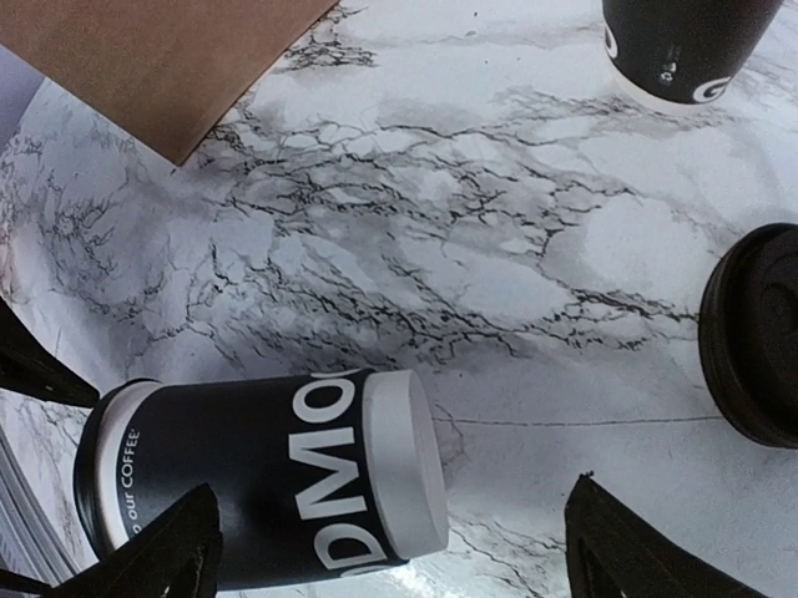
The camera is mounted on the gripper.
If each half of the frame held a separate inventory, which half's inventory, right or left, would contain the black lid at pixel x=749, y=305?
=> right
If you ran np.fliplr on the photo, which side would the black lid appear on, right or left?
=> left
